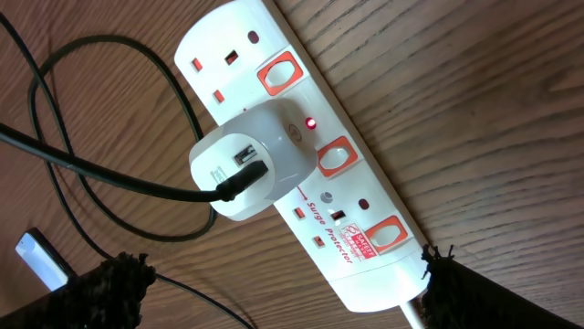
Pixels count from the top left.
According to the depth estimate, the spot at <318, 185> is 0.172 metres from the camera.
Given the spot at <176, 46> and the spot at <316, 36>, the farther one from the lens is the spot at <176, 46>.
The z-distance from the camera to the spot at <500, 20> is 0.135 metres.
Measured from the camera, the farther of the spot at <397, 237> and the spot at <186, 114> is the spot at <186, 114>.
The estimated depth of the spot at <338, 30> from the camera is 0.162 metres.
